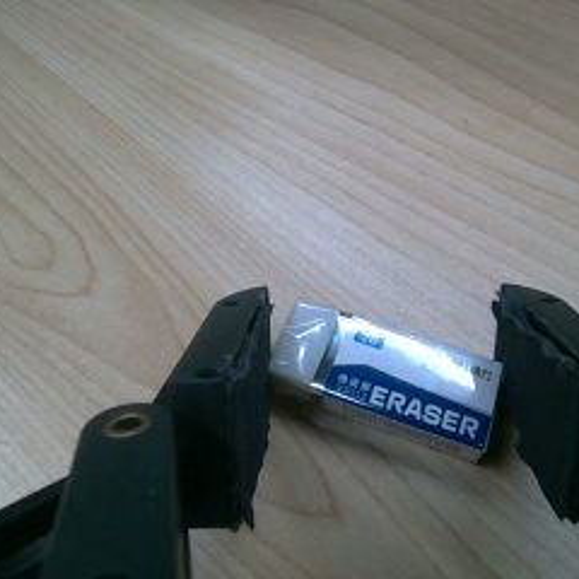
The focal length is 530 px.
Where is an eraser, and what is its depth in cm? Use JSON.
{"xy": [401, 382], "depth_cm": 8.2}
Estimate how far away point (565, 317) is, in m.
0.08
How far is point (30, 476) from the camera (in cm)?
10.3
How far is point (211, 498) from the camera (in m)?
0.07
